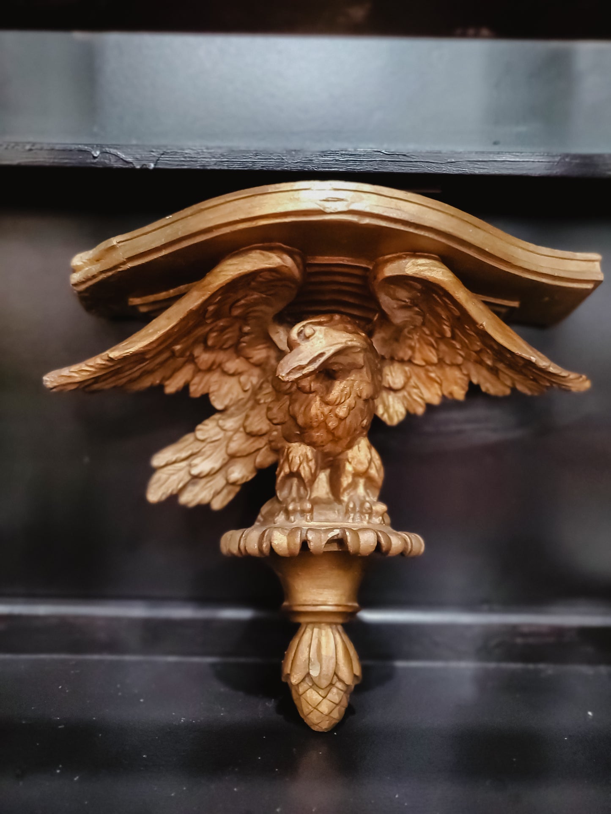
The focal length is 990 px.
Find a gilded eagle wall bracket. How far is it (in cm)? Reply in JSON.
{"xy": [318, 368], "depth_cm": 59.6}
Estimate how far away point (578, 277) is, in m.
0.63
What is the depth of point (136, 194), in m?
0.76
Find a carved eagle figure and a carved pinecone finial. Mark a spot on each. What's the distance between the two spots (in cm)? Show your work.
Carved eagle figure: pixel (310, 371), depth ≈ 59.3 cm
Carved pinecone finial: pixel (321, 673), depth ≈ 59.0 cm
Gap in the image plane ≈ 18.0 cm
Depth gap = 59.3 - 59.0 = 0.3 cm
Straight-line distance = √(gap in the image plane² + depth gap²) = √(18.0² + 0.3²) = 18.0 cm
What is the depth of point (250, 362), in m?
0.67
